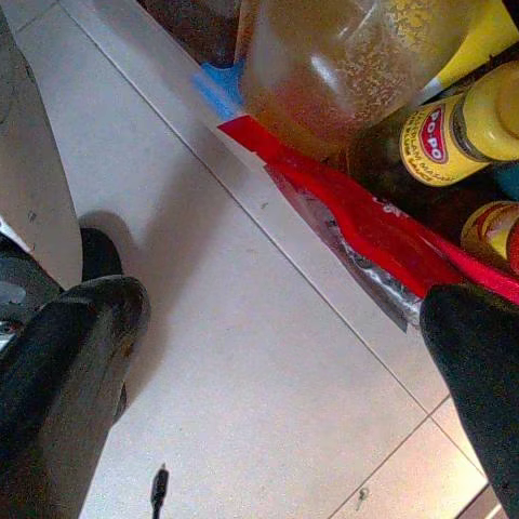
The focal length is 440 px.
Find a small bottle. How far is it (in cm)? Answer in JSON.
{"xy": [511, 114], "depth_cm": 17.4}
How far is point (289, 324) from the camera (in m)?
0.560
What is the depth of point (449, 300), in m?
0.091
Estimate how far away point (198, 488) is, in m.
0.540
